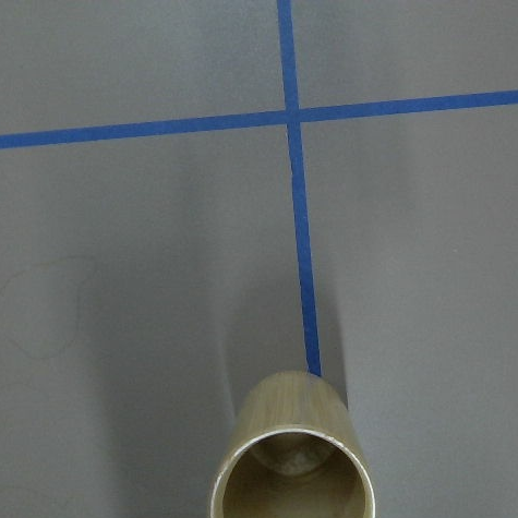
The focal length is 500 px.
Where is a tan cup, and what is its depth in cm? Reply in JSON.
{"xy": [294, 468], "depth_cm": 34.9}
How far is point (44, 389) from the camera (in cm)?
37.2
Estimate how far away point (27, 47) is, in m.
0.37
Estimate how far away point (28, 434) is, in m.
0.37
